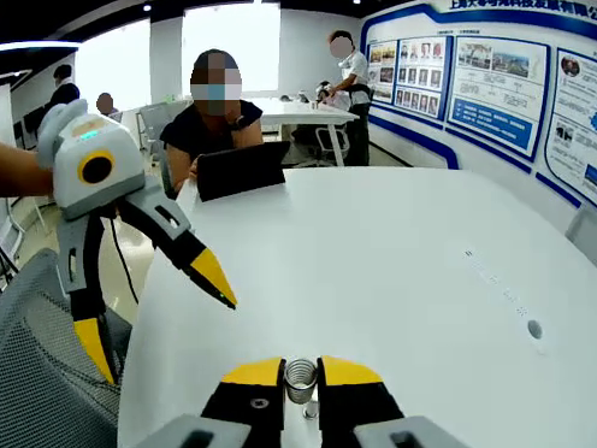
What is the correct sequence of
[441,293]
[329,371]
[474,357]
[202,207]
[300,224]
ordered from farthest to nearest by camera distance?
[202,207] > [300,224] > [441,293] > [474,357] > [329,371]

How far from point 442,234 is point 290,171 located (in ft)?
1.52

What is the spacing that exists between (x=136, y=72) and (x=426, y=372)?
523.2cm

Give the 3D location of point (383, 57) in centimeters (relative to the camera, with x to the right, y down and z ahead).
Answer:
(133.3, -270.0, 327.7)

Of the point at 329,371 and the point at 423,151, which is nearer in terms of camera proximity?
the point at 329,371

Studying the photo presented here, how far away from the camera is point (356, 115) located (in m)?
2.36

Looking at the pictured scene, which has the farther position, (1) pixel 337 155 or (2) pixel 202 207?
(1) pixel 337 155

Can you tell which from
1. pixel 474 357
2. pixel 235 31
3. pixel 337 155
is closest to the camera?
pixel 474 357

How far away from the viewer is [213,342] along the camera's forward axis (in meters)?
0.27

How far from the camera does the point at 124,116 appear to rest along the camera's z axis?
11.741 feet

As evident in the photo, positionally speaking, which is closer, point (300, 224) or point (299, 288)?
point (299, 288)

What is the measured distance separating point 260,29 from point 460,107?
3.49 m

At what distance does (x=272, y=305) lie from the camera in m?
0.33

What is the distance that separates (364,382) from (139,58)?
17.112ft

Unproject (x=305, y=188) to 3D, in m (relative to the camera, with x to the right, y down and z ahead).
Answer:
(0.017, -0.092, 0.654)

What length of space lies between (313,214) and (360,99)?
227.2cm

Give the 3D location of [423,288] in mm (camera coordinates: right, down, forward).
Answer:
(194, 98, 352)

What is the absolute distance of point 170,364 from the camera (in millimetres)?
236

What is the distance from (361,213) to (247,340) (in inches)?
14.60

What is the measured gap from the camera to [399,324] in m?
0.30

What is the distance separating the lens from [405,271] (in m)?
0.39

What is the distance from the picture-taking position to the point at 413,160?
10.322 feet

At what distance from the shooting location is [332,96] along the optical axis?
243.6 cm
